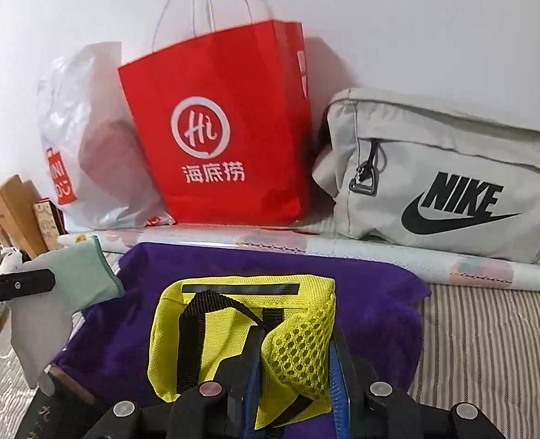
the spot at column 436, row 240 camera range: 277 millimeters
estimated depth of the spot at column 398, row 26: 298 millimeters
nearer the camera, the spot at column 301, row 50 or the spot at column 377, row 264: the spot at column 377, row 264
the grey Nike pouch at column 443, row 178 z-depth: 259 millimeters
